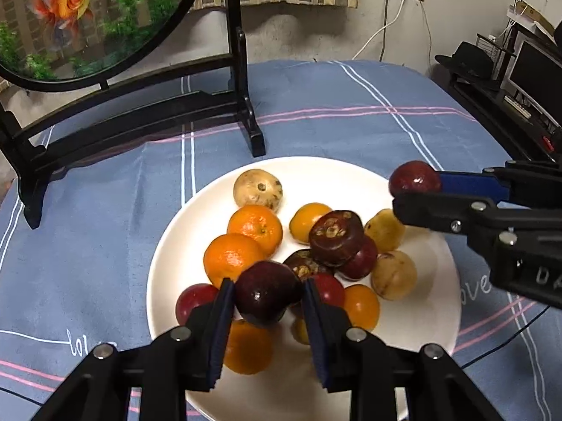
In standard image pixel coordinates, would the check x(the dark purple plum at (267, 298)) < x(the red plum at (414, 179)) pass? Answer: Yes.
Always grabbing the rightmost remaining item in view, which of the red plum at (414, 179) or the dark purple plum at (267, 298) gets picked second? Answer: The dark purple plum.
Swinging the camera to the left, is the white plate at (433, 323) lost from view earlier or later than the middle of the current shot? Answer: Earlier.
